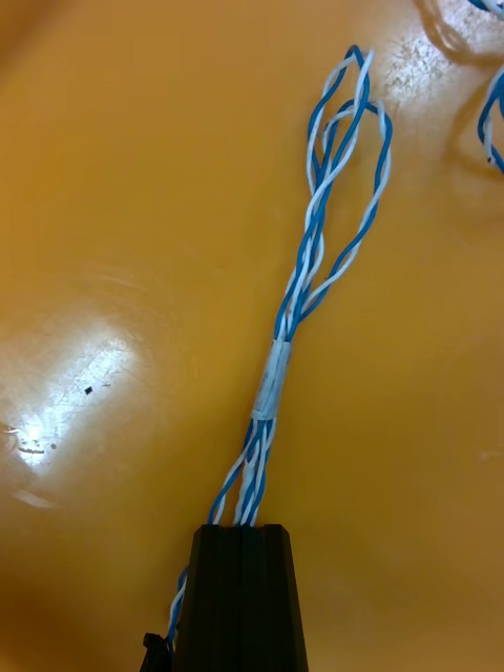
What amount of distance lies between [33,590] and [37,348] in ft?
0.219

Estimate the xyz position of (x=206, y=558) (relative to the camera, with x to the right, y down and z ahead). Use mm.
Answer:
(-8, 49, 90)

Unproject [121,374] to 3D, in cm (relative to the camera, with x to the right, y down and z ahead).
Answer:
(-2.9, 0.9, 10.0)

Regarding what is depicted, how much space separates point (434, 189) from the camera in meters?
0.091

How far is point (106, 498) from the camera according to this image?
10.6 centimetres

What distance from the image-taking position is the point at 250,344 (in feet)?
0.322

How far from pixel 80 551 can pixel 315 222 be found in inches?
4.03

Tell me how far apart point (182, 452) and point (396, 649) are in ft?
0.258

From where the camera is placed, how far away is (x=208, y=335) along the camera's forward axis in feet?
0.322

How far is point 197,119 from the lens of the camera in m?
0.091

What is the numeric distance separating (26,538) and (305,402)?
0.267 ft

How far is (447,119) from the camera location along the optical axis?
89 millimetres

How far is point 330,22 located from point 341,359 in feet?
0.239

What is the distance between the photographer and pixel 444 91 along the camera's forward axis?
0.088 metres

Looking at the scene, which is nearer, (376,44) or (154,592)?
(376,44)

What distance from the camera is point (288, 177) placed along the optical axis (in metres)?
0.092

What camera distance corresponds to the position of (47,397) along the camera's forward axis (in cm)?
10.2

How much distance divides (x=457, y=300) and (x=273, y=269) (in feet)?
0.140

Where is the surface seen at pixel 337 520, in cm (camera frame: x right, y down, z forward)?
(2.4, 4.7, 10.4)
